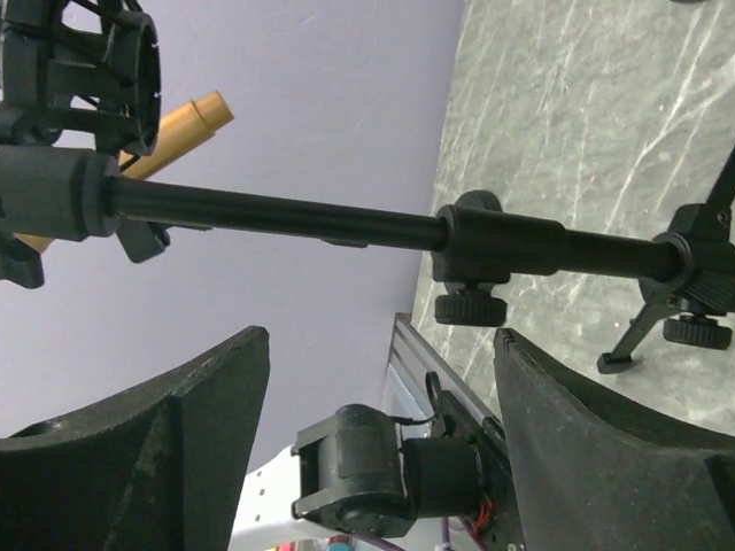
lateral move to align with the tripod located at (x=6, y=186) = 8.3cm left
